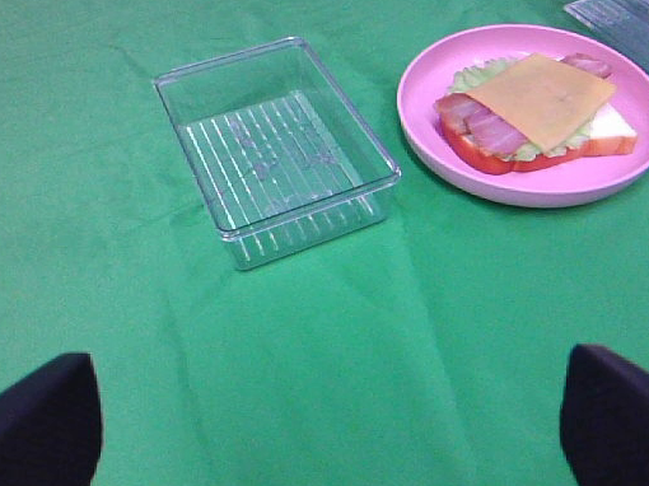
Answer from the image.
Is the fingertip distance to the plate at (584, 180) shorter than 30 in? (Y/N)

Y

